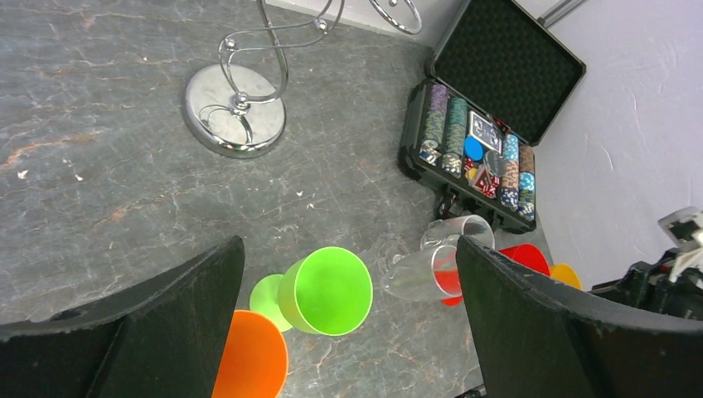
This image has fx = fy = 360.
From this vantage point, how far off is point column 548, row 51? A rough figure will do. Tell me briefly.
The depth is 30 inches.
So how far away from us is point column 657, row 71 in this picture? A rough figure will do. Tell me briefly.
Somewhere near 27 inches.
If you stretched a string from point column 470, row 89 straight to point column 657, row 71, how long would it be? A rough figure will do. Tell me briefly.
approx 14 inches
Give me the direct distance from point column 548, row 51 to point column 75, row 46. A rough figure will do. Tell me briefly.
roughly 33 inches
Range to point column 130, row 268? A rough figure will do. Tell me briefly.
About 16 inches from the camera.
